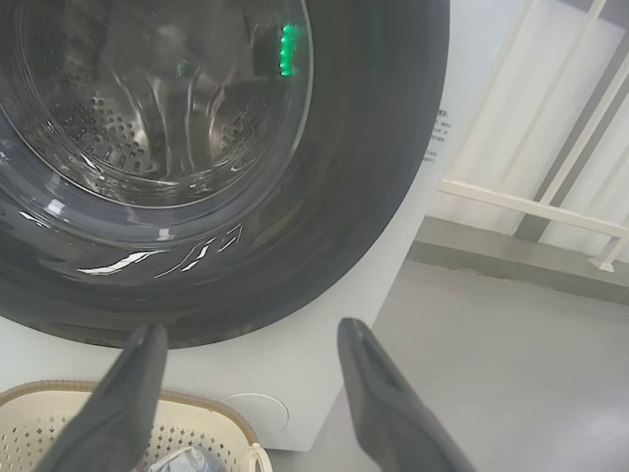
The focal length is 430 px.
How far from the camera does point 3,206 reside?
359mm

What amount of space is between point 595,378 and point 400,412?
1.301m

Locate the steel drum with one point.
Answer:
(122, 123)

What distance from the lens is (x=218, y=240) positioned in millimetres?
409

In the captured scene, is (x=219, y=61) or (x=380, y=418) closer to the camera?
(x=380, y=418)

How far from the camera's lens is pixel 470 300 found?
1.311m

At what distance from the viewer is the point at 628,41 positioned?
55.97 inches

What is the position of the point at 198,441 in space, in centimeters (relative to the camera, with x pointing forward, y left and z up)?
(49.2, 14.1, -25.2)

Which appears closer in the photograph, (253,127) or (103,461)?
(103,461)

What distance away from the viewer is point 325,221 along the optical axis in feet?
1.269

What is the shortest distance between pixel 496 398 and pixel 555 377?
0.252 meters

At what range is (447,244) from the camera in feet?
4.863

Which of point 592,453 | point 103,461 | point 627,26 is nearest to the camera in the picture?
point 103,461

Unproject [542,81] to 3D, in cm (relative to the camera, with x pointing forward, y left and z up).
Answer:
(144.7, -69.0, 46.6)

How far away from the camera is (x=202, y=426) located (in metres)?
0.485

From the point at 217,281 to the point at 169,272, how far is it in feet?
0.153

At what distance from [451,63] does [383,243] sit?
17.2cm

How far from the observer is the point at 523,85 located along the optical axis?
56.89 inches
